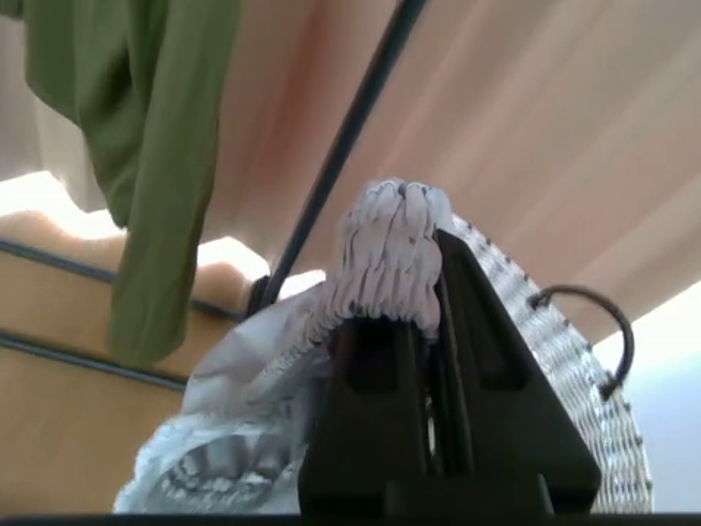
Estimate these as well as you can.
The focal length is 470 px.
the surface at column 16, row 237 depth from viewpoint = 78.7 centimetres.
real distance the surface at column 16, row 237 to the surface at column 29, row 354 = 20.2 centimetres.
farther of the surface at column 72, row 431 and the surface at column 241, row 301 = The surface at column 241, row 301.
range to the surface at column 29, row 354 = 70.8 centimetres.
the surface at column 358, row 35-the surface at column 2, row 171 closer to camera = The surface at column 358, row 35.
the surface at column 151, row 380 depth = 74.0 centimetres.
